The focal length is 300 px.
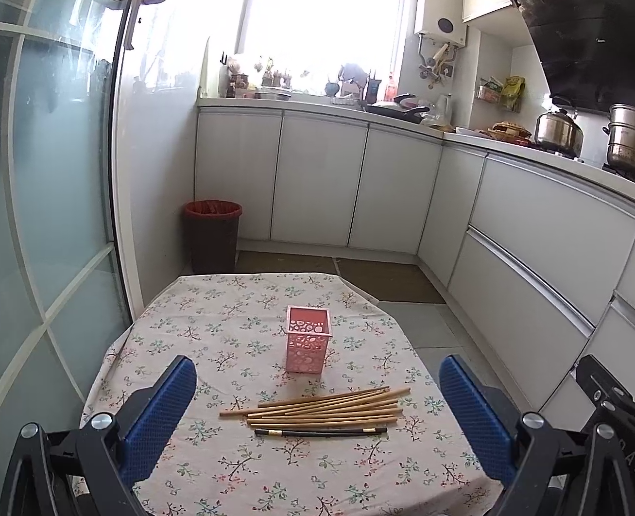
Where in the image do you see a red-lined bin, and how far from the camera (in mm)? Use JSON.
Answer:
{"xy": [212, 234], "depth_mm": 1181}

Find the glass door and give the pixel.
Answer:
(18, 199)

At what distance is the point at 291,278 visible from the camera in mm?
806

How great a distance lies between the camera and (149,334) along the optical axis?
54.3cm

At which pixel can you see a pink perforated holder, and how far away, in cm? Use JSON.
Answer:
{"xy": [307, 340], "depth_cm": 48.5}

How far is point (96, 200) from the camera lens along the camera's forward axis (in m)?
0.43

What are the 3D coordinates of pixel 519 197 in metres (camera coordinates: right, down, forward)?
(0.685, -0.215, 0.837)

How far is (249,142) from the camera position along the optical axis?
1.30 meters

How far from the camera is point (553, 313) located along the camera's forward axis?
2.139 feet

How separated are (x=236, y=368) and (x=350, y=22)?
216.0 cm

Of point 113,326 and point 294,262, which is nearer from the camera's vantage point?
point 113,326

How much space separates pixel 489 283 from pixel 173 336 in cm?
103.6

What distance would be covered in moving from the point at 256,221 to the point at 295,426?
1186 mm

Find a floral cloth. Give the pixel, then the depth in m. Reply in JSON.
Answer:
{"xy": [232, 472], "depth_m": 0.321}

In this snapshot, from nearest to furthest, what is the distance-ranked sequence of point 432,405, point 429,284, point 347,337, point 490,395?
point 490,395, point 432,405, point 347,337, point 429,284

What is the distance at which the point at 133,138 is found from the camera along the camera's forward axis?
0.68 meters

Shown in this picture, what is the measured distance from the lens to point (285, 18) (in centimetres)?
155.0

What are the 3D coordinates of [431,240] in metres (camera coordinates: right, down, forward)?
(0.590, -0.095, 1.480)

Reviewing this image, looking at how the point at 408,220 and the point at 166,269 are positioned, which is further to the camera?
the point at 408,220

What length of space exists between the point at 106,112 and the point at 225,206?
95.4cm

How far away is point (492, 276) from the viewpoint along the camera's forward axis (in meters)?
0.97
